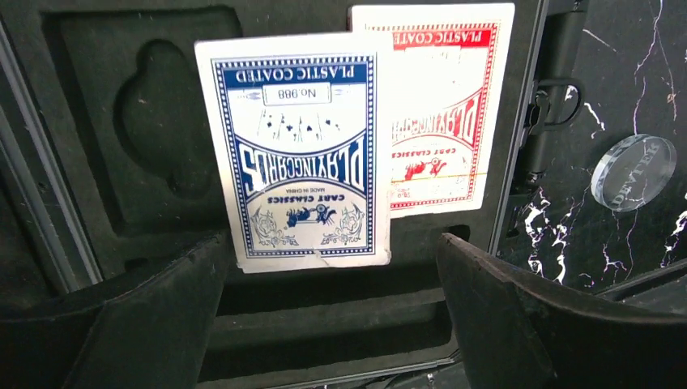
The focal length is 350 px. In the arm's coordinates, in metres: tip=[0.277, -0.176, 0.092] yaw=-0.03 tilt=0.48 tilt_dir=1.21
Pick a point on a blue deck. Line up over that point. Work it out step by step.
Blue deck: pixel (296, 150)
Where the gripper would land: (331, 239)
Offset right in the image ≈ -0.013 m
Offset up in the image ≈ 0.040 m
Image right, in the arm's axes = (cos(yaw), sin(yaw)) = (cos(-0.03), sin(-0.03)) = (1.000, -0.030)
Image up, in the arm's axes = (-sin(yaw), cos(yaw)) = (0.030, 1.000)
Move = offset right × image right + offset up × image up = -0.013 × (1.000, -0.030) + 0.040 × (0.030, 1.000) = (-0.012, 0.040) m
New position = tip + move = (0.277, -0.176) + (-0.012, 0.040) = (0.265, -0.136) m
Length of the move = √((-0.012)² + 0.040²) = 0.042 m
Lined up to begin with (within 0.02 m)? 0.042 ≥ 0.02, so no
